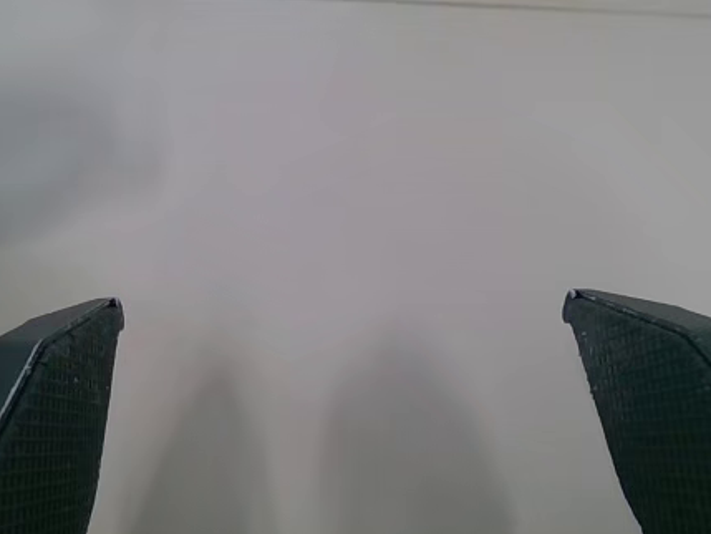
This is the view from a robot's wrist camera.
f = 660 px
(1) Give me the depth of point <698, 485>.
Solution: Around 73 mm.
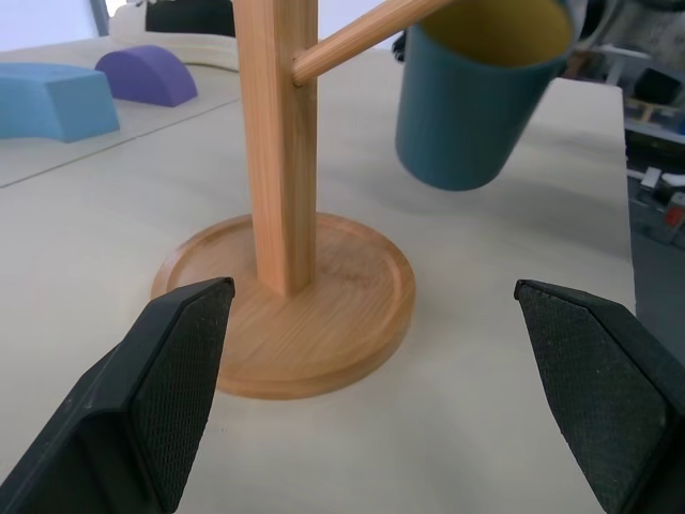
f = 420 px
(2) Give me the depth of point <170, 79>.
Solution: Around 434 mm.
